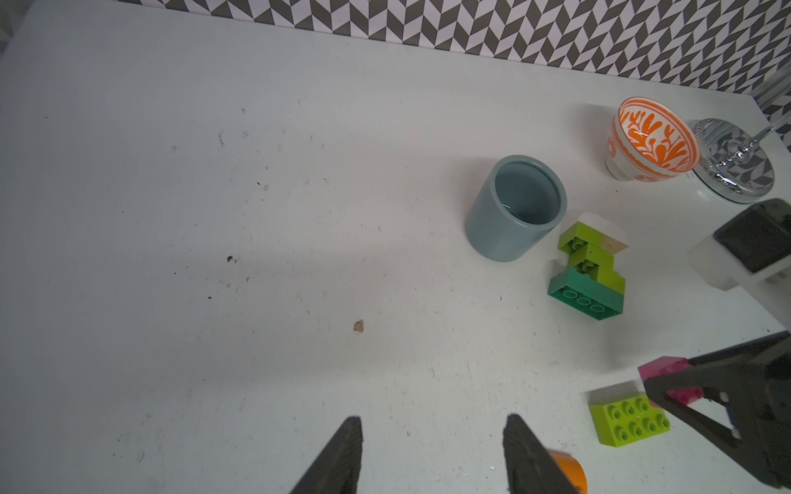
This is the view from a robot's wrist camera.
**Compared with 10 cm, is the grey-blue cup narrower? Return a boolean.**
true

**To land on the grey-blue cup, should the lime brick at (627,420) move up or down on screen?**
up

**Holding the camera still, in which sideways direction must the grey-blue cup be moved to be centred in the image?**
left

